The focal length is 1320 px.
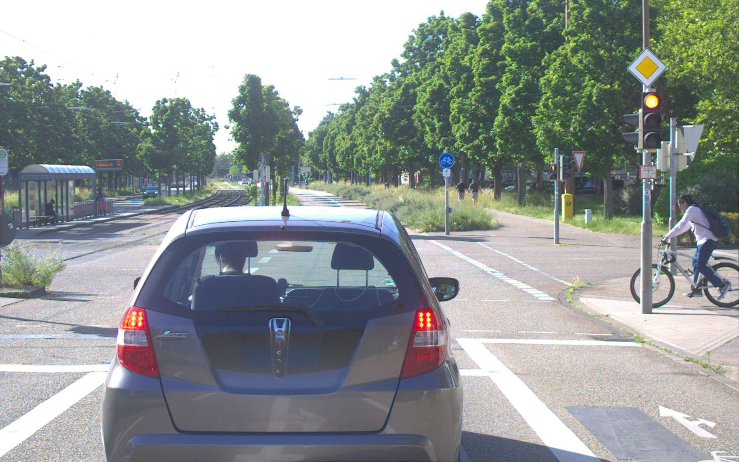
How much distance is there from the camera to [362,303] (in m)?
7.14

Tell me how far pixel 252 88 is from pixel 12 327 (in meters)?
40.9

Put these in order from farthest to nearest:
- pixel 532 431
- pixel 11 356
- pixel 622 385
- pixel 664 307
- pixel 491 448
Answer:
pixel 664 307
pixel 11 356
pixel 622 385
pixel 532 431
pixel 491 448

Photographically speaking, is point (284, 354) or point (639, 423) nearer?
point (284, 354)

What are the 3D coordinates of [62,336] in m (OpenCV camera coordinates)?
(-3.54, 1.27, 15.34)

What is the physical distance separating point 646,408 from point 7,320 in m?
9.90

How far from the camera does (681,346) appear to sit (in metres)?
15.2

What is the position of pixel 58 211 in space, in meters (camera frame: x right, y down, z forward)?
(-15.38, -0.75, 65.77)

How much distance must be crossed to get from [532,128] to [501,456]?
191 ft

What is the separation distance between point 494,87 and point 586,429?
67.1 m

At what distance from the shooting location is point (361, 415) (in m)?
5.71

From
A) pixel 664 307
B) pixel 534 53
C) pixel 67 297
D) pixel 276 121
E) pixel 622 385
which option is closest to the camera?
pixel 622 385

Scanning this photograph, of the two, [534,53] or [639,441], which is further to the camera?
[534,53]

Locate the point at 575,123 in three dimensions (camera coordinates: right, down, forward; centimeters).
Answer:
(874, -430, 5522)

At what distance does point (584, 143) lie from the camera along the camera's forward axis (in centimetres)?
5448

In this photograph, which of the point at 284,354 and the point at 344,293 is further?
the point at 344,293

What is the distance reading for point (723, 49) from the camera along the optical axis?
179 ft

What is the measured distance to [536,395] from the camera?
36.0 feet

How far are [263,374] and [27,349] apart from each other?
29.0ft

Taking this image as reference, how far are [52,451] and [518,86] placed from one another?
6208 cm

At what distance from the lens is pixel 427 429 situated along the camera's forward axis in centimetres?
576

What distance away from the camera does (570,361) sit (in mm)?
13467

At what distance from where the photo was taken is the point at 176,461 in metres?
5.70
